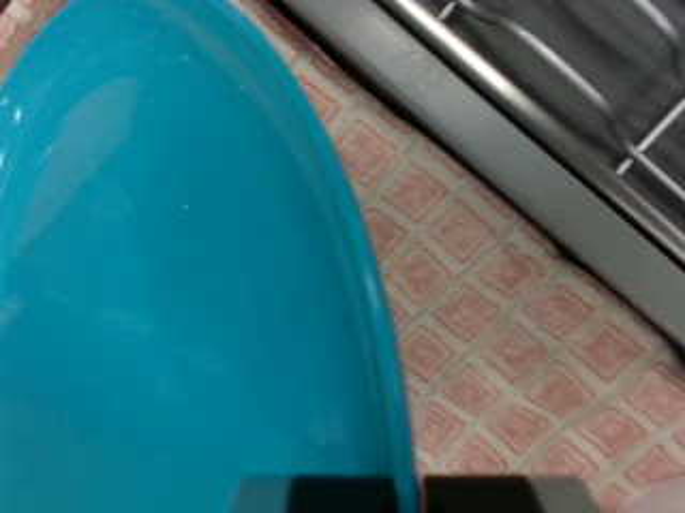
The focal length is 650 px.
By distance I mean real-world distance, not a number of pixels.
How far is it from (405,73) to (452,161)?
3.6 centimetres

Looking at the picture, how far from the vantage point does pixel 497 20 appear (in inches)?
9.18

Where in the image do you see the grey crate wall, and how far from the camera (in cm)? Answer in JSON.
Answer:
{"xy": [504, 129], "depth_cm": 19.2}

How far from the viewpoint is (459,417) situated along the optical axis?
0.25 metres

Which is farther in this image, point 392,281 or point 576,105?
point 576,105

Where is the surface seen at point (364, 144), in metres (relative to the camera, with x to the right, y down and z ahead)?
(0.004, -0.037, 0.215)

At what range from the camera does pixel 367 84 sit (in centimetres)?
21.3

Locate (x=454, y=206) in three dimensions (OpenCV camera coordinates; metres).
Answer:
(0.034, -0.016, 0.219)

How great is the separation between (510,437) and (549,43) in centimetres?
15.6

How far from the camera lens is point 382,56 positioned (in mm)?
194

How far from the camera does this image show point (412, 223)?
226mm

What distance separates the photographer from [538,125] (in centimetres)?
19.0

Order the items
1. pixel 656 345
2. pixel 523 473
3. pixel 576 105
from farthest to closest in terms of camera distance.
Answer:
pixel 576 105
pixel 523 473
pixel 656 345

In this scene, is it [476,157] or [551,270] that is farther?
[551,270]

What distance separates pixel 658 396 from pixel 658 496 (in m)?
0.04

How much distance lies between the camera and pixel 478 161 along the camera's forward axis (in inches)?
7.85

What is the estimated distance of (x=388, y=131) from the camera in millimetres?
212

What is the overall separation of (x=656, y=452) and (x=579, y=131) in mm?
126

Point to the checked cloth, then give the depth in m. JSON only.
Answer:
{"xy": [493, 278], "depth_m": 0.227}

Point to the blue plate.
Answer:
(183, 278)
